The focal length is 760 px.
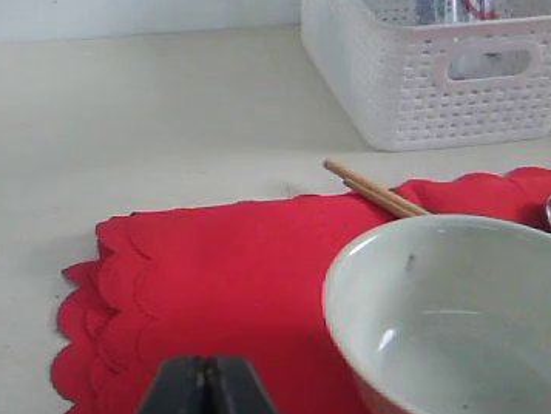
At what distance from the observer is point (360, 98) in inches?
20.62

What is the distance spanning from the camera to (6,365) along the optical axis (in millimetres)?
345

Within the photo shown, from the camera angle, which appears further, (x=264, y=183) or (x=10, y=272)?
(x=264, y=183)

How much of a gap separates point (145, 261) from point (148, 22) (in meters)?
0.323

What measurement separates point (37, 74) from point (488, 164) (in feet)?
1.126

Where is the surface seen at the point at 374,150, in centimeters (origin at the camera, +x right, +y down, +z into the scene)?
(6.5, -3.7, 51.5)

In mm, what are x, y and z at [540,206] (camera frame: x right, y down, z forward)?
(151, 0, 454)

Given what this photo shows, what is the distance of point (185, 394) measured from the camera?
10.0 cm

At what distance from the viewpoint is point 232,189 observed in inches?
18.50

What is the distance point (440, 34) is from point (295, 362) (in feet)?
0.731

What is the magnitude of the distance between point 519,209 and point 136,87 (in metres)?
0.292

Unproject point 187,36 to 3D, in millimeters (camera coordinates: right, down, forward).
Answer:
(-77, -149, 660)

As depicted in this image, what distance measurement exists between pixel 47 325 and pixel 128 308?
0.042 m

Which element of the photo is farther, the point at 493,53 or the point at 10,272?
the point at 493,53

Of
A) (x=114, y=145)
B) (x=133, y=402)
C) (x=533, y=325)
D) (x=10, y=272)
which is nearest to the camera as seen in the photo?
(x=133, y=402)

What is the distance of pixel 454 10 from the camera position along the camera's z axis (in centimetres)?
51.7

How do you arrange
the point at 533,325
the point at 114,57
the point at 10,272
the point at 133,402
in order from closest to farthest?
the point at 133,402, the point at 533,325, the point at 10,272, the point at 114,57

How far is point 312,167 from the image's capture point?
0.495 metres

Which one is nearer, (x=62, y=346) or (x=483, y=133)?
(x=62, y=346)

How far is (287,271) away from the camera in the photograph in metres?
0.398

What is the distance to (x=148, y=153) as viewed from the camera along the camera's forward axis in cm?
50.1

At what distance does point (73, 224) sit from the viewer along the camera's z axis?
434 mm

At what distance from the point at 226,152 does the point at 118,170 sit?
0.242ft
